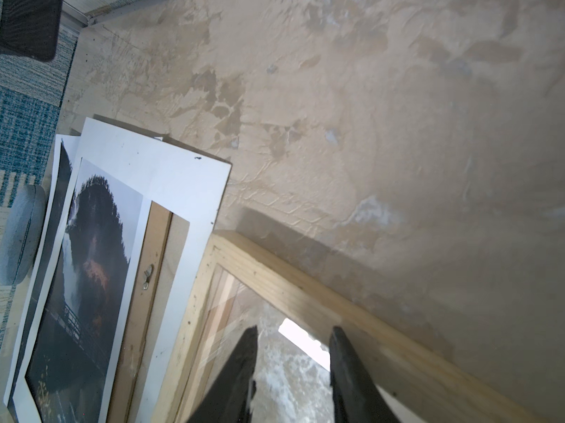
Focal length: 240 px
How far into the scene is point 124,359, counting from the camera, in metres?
Around 0.221 metres
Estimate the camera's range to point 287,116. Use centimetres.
Around 15.0 centimetres
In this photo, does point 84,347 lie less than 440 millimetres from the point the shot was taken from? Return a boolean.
True
